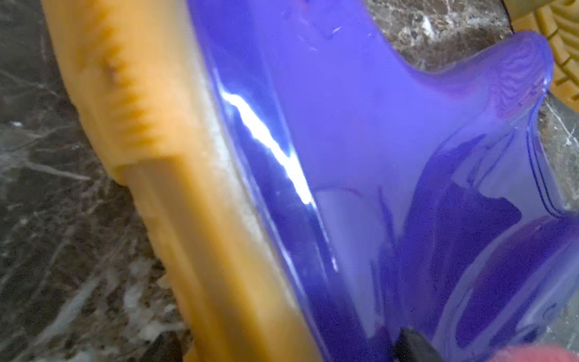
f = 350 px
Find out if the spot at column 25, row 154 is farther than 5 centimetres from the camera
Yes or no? Yes.
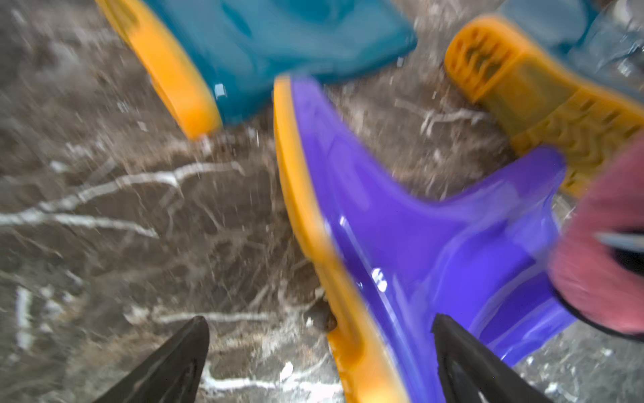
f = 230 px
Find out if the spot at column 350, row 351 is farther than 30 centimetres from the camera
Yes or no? No.
